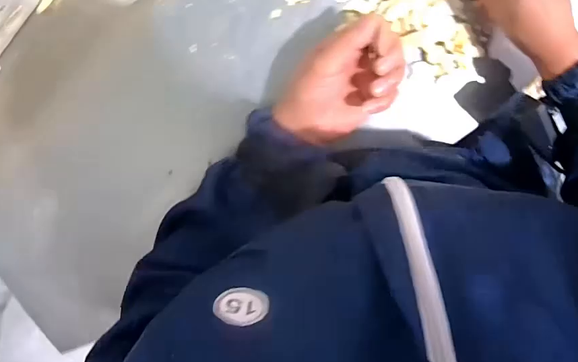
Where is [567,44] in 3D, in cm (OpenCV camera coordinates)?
(23.7, -10.0, 27.9)

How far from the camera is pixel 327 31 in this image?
1.297 ft

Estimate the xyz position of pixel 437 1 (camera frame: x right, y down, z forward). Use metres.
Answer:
(0.147, -0.168, 0.357)

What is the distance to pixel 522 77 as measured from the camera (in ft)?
1.250

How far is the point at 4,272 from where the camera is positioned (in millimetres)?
539

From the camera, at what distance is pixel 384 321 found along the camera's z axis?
19.9 cm

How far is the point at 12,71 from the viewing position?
43.9cm

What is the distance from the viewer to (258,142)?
1.246 feet

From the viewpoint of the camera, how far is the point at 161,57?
1.371 ft

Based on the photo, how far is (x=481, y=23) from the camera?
14.54 inches

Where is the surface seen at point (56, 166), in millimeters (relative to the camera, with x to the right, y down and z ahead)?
(-292, -4, 467)

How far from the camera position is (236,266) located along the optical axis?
0.273m

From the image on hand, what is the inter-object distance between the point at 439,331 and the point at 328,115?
0.235 metres
